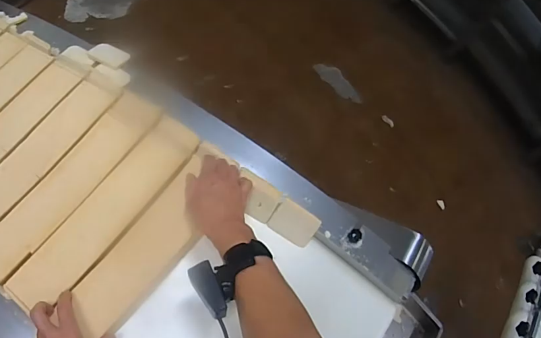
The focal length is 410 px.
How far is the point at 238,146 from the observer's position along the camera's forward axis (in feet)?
2.334

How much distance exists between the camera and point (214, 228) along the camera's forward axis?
0.519 meters

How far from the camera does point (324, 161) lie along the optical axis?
2002 mm

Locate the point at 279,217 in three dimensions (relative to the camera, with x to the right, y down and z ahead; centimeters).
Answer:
(1.6, 7.8, 66.5)

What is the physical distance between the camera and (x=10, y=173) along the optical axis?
1.769 feet

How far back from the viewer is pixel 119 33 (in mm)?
1915

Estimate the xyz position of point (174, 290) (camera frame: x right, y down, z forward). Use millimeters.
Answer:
(-136, 176, 556)

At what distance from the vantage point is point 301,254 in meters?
0.670

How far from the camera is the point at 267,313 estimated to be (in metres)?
0.404

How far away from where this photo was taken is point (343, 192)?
1978 mm

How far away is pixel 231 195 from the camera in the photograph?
573 mm

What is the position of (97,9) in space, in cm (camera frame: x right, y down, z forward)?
(-89.8, -94.0, 202.2)
